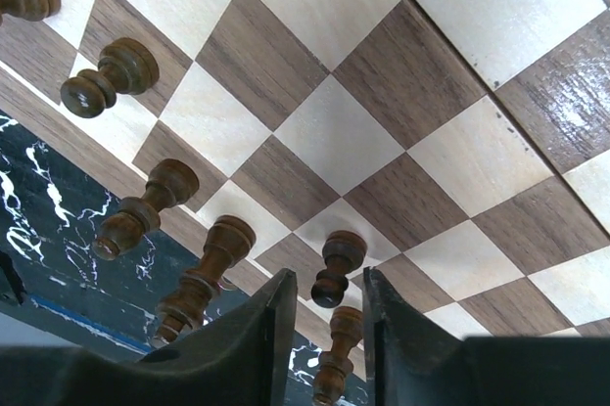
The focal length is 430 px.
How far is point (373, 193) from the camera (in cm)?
13.8
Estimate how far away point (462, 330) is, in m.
0.173
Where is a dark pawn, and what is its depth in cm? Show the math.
Location: (124, 75)
Endpoints: (68, 107), (149, 53)
Size in the image = √((149 - 68)² + (107 - 53)²) = 97 px
True size ≈ 2.8 cm
Distance from the camera = focal length × true size / size in the image = 430 × 2.8 / 97 = 12.4 cm
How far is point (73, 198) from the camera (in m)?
0.234
